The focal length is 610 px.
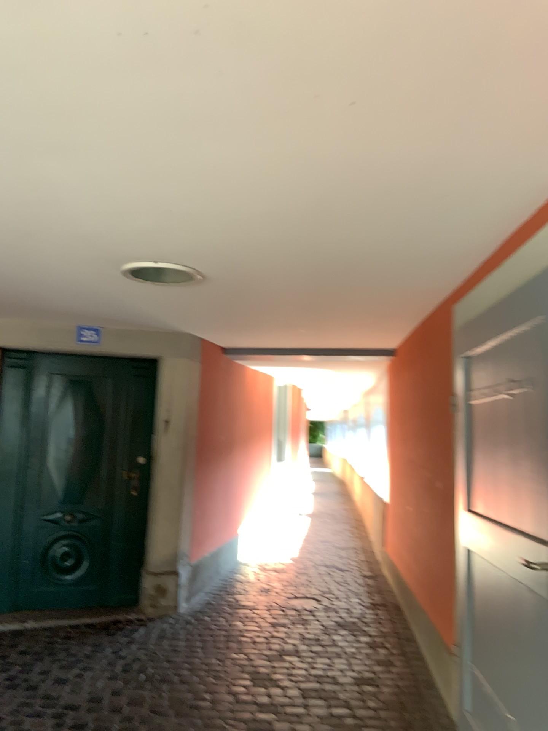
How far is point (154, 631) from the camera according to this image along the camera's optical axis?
398 cm

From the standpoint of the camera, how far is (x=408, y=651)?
3.72m

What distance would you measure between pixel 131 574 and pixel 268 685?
168 centimetres

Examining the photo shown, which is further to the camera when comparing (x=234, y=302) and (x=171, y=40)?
(x=234, y=302)

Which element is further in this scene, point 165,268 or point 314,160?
point 165,268

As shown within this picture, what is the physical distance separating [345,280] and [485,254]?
0.72 m

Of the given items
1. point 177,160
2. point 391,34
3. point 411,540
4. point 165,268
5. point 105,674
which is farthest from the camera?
point 411,540

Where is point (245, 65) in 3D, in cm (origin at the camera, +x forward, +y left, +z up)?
(127, 6, 62)

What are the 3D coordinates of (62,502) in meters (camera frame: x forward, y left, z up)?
(4.47, 1.55, -1.02)

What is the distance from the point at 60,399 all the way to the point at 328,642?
2.52 m

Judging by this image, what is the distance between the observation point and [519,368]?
2.08m

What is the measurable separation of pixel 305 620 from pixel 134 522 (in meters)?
1.45

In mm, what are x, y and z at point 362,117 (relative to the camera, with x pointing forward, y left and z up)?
(1461, -209, 588)

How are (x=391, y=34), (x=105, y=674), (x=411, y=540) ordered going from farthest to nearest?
(x=411, y=540), (x=105, y=674), (x=391, y=34)

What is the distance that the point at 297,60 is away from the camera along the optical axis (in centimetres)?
125

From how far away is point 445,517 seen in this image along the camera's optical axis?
3.46 meters

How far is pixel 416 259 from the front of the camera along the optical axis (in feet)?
8.50

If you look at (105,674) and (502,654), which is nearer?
(502,654)

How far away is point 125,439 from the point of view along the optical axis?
4652 millimetres

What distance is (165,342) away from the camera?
15.4 feet

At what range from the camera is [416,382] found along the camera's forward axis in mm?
4008

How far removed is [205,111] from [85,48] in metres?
0.31

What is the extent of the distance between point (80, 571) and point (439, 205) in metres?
3.71
